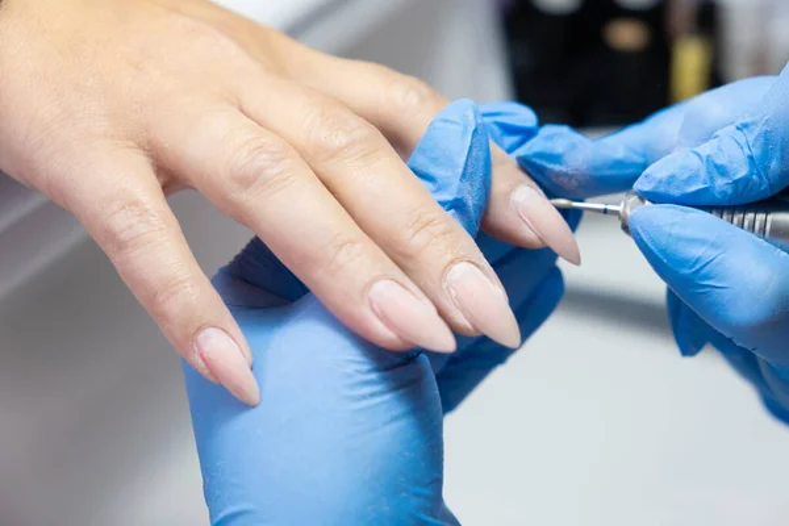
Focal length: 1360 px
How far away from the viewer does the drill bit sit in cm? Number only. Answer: 25.4
